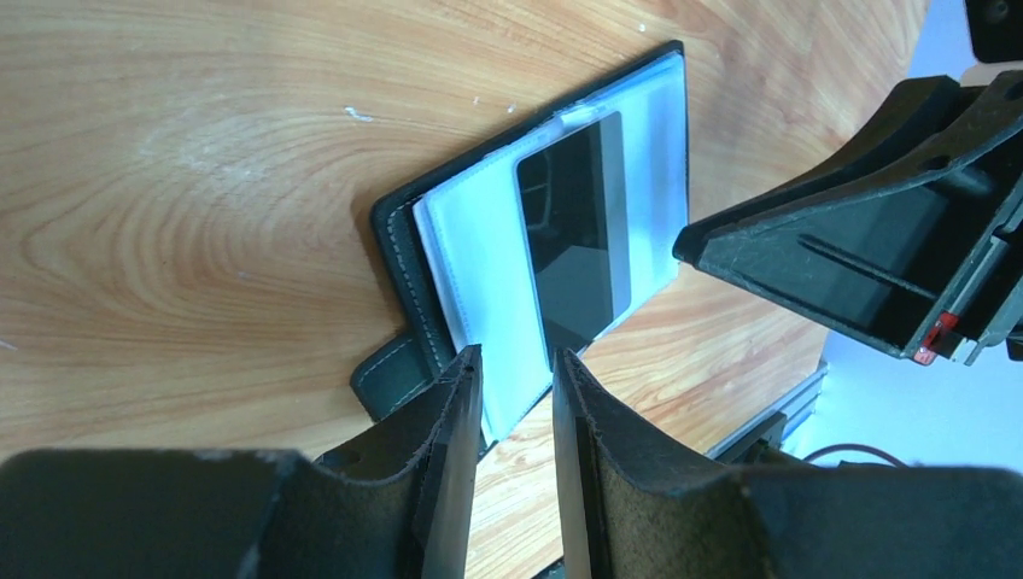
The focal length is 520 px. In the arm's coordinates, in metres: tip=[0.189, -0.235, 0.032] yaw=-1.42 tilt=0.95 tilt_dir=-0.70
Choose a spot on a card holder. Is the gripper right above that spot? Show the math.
Card holder: at (399, 368)
Where the gripper would land: (472, 337)
Offset right in the picture ~ -0.022 m
Offset up in the picture ~ -0.006 m
Picture right, in the arm's axes = (cos(yaw), sin(yaw)) = (cos(-1.42), sin(-1.42)) = (0.150, -0.989)
Picture up, in the arm's axes = (-sin(yaw), cos(yaw)) = (0.989, 0.150)
Move = offset right * picture right + offset up * picture up = -0.022 * (0.150, -0.989) + (-0.006) * (0.989, 0.150) = (-0.009, 0.021) m
New position = tip + move = (0.189, -0.235) + (-0.009, 0.021) = (0.180, -0.214) m
Distance to move = sqrt((-0.009)**2 + 0.021**2) = 0.023 m
Lined up (within 0.02 m)? 0.023 >= 0.02, so no
